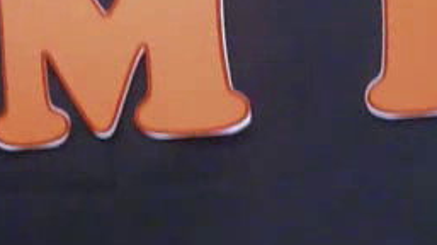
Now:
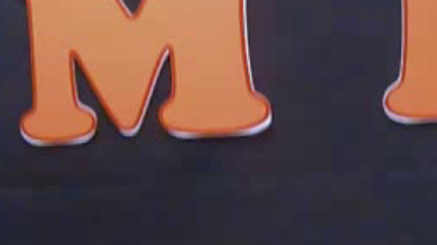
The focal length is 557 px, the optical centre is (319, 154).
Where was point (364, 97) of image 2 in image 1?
[346, 93]
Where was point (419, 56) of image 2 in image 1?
[400, 50]
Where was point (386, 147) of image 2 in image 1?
[369, 143]
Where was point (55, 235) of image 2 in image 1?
[30, 244]
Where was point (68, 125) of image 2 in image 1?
[41, 128]
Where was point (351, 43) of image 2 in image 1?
[331, 38]
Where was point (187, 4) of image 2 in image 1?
[162, 0]
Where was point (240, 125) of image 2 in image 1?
[219, 124]
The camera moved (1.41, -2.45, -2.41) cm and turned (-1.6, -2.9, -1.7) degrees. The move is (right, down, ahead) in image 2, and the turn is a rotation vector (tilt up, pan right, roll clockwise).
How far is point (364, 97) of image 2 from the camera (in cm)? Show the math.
In image 1: (346, 93)
Lens distortion: too large to triangulate
Depth ≈ 79.4 cm
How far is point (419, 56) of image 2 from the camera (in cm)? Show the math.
In image 1: (400, 50)
Lens distortion: too large to triangulate
Depth ≈ 78.1 cm
